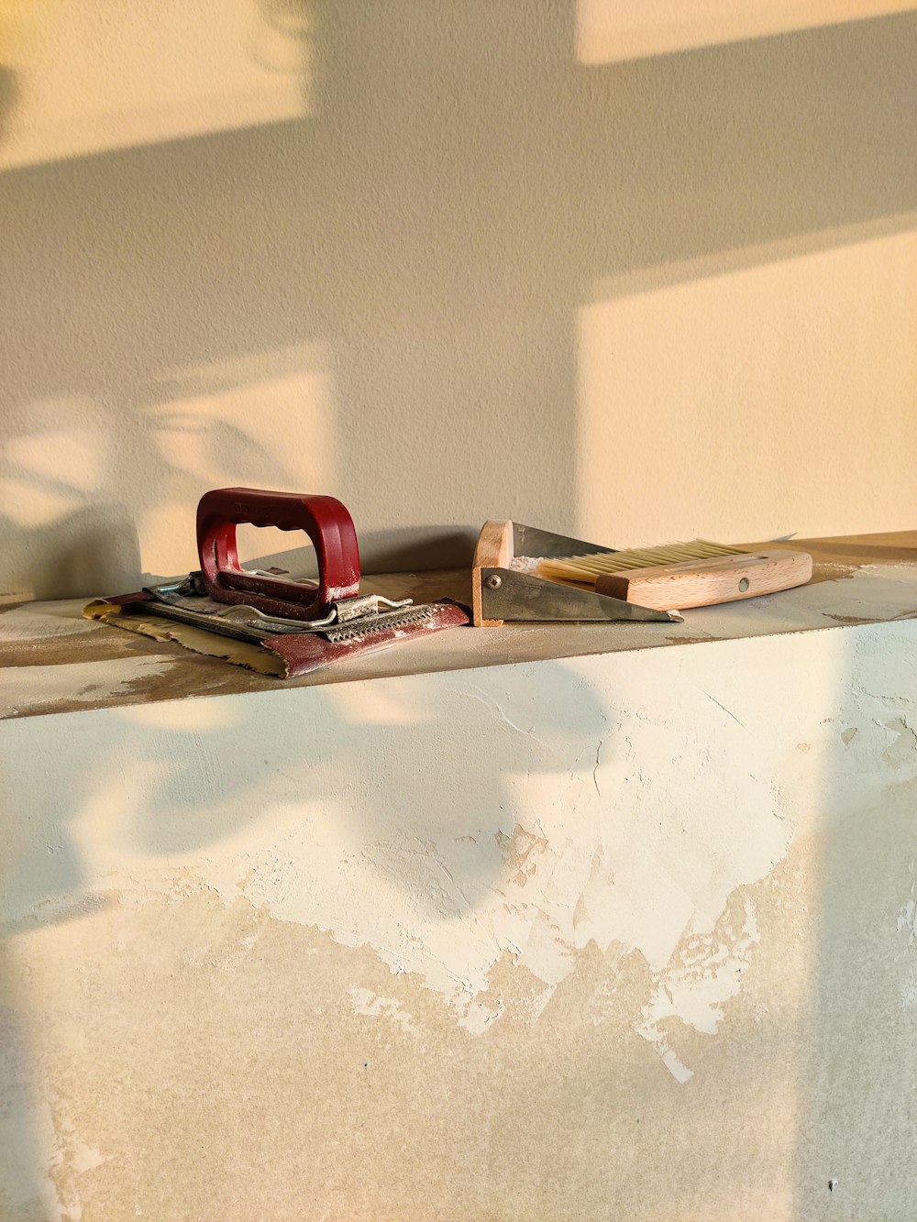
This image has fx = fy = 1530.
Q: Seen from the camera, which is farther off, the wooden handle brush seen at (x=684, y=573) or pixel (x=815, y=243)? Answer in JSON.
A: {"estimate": "pixel (x=815, y=243)"}
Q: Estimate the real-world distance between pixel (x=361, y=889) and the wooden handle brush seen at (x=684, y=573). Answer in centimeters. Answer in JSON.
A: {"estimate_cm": 31.1}
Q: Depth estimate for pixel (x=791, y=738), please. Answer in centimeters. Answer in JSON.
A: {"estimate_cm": 99.7}
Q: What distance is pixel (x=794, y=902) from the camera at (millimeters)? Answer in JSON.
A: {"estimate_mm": 1015}
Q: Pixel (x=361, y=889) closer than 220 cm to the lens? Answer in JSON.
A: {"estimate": true}
